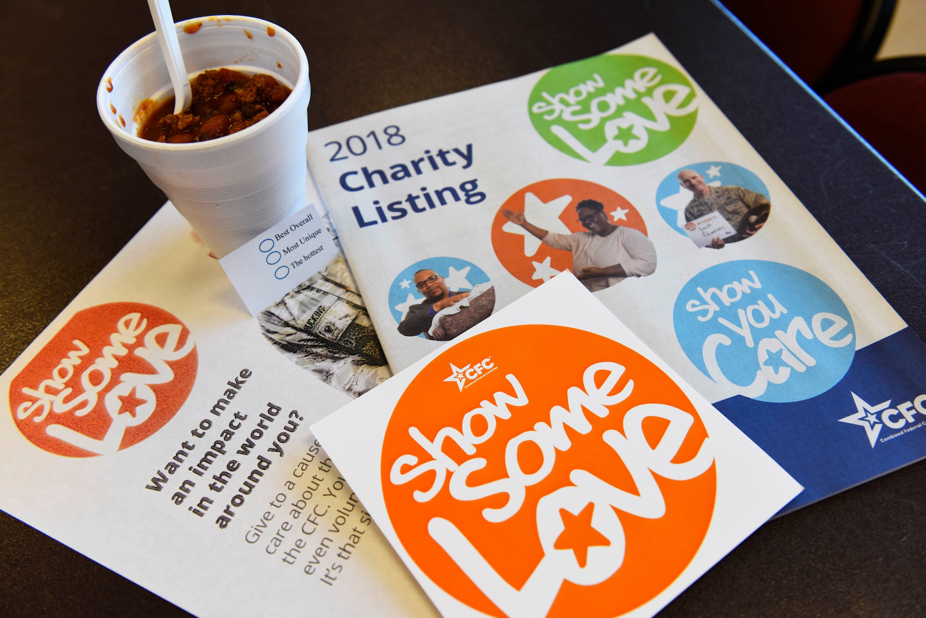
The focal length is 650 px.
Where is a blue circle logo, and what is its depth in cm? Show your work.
Pixel: (765, 330)
Edge pixels: (676, 304), (854, 356)
Span in pixels = √((854 − 676)² + (356 − 304)²) = 185 px
True span ≈ 8.7 cm
Distance from the camera = focal length × true span ÷ span in pixels = 650 × 8.7 ÷ 185 = 30.6 cm
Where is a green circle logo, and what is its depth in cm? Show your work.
Pixel: (615, 109)
Edge pixels: (528, 109), (696, 109)
Span in pixels = 696 − 528 = 168 px
True span ≈ 9.9 cm
Distance from the camera = focal length × true span ÷ span in pixels = 650 × 9.9 ÷ 168 = 38.3 cm
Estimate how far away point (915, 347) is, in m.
0.30
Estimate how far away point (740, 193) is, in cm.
34.6
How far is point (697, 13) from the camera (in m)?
0.42
